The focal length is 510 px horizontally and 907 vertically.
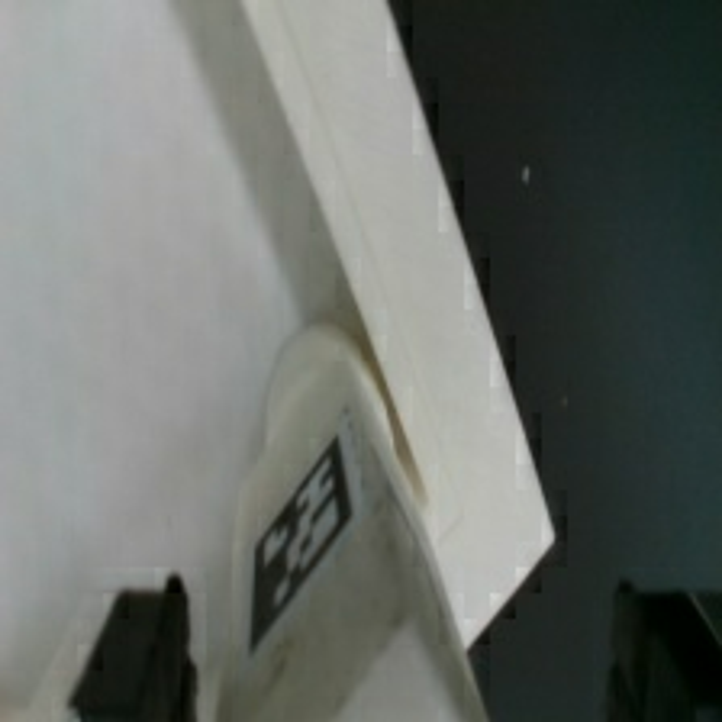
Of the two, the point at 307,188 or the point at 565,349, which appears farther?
the point at 565,349

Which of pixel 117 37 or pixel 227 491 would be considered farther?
pixel 227 491

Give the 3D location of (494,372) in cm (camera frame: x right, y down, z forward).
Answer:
(3.3, 0.2, 13.1)

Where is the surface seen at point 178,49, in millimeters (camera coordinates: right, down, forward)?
(-49, -45, 133)

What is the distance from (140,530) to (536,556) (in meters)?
0.114

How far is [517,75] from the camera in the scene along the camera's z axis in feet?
0.495

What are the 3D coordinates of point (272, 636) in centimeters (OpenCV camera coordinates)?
(-1.4, 2.4, 7.6)

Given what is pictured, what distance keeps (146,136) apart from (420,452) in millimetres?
86

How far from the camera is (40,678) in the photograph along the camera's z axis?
15.1 cm

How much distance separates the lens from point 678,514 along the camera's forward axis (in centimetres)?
18.2

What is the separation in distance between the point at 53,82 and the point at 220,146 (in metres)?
0.042

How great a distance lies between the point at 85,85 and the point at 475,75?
0.105 metres

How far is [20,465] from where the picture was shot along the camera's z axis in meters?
0.141

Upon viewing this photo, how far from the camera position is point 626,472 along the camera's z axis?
0.577 ft

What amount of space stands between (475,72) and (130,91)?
9.5 cm

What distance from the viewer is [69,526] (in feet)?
0.479

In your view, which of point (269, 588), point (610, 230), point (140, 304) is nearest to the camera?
point (269, 588)

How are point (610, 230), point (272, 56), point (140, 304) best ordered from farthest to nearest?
point (610, 230), point (140, 304), point (272, 56)

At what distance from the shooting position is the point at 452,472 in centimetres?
13.3

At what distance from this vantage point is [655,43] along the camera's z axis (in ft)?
0.513

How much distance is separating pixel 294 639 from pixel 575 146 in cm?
12.8

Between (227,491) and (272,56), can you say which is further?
(227,491)

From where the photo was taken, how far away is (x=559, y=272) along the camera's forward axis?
0.162m
